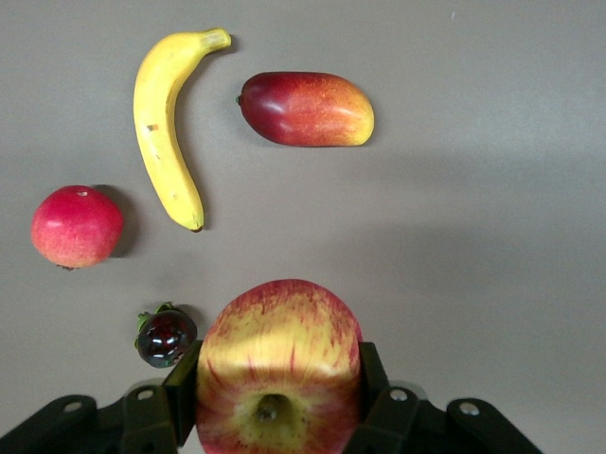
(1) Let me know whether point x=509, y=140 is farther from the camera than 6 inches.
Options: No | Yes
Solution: Yes
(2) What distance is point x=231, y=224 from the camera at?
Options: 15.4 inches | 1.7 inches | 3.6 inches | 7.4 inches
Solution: 15.4 inches
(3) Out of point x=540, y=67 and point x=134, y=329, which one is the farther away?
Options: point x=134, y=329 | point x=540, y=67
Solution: point x=134, y=329
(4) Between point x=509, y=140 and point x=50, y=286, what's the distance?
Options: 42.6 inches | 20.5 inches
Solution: 20.5 inches
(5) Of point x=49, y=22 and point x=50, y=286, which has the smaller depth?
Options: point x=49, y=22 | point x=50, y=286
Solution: point x=49, y=22
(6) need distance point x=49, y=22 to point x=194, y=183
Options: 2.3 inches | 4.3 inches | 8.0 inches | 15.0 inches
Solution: 8.0 inches
